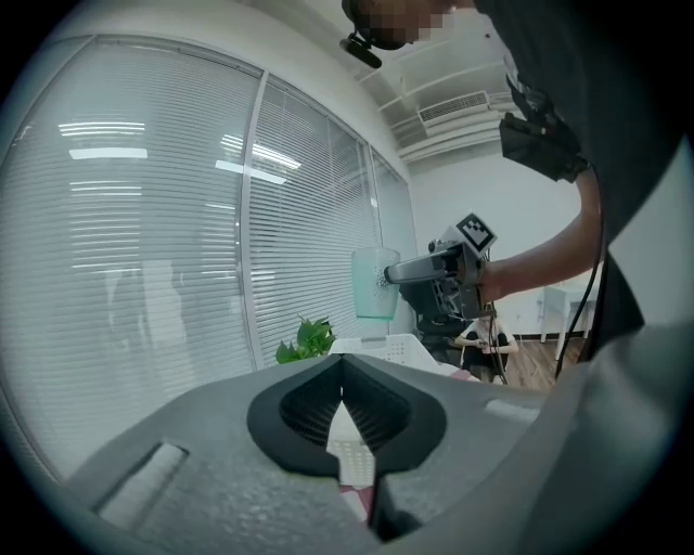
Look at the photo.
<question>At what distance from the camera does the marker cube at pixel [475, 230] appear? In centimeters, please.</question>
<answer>around 20.1 centimeters</answer>
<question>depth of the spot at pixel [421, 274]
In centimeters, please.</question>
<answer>around 19.9 centimeters</answer>
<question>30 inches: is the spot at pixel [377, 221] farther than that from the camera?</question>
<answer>yes</answer>
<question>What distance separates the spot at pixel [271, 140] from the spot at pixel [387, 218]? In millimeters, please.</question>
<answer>around 1203 millimeters</answer>
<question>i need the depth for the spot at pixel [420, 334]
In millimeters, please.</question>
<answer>around 2150 millimeters</answer>
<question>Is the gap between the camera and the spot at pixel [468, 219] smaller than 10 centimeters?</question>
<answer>no</answer>
